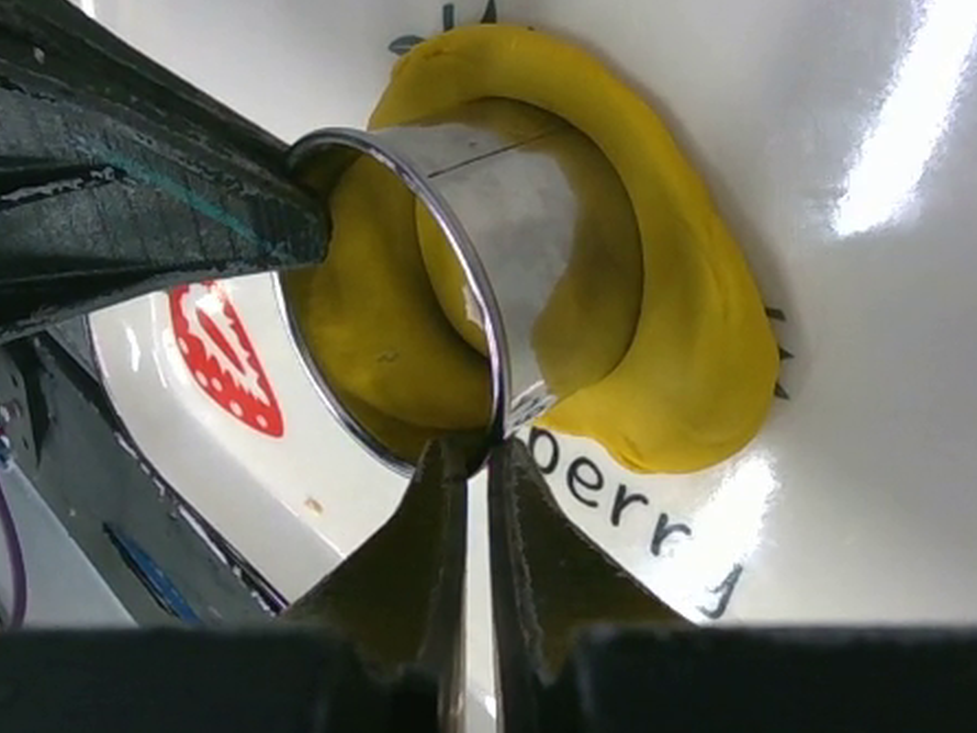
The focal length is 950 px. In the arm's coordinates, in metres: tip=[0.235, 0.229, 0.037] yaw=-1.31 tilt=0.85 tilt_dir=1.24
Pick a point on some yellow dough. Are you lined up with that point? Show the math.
Yellow dough: pixel (675, 409)
Going straight down, the gripper lands at: (591, 395)
Gap right in the image ≈ 0.017 m
Gap up in the image ≈ 0.004 m
Image right, in the arm's axes = (cos(yaw), sin(yaw)) = (cos(-1.31), sin(-1.31)) = (0.258, -0.966)
Image up, in the arm's axes = (-sin(yaw), cos(yaw)) = (0.966, 0.258)
Move = gap right × image right + gap up × image up = 0.017 × (0.258, -0.966) + 0.004 × (0.966, 0.258) = (0.008, -0.015) m
Goal = tip + move = (0.235, 0.229) + (0.008, -0.015) = (0.243, 0.214) m
Distance to move = √(0.008² + (-0.015)²) = 0.017 m
Lined up (within 0.02 m)? 0.017 < 0.02, so yes
